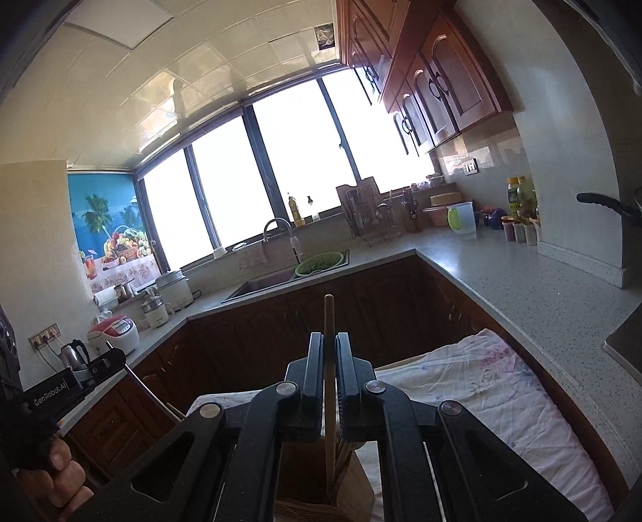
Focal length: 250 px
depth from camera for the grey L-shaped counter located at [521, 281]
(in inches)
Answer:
Roughly 19.4 inches
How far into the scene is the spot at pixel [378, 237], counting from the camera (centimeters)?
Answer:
Roughly 155.0 centimeters
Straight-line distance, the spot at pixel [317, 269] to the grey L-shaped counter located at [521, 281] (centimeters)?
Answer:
Roughly 104.2 centimeters
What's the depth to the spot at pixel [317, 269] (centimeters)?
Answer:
Roughly 137.5 centimeters
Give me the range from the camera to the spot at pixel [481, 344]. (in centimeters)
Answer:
Roughly 43.0 centimeters
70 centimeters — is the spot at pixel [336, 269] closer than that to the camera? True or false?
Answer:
False
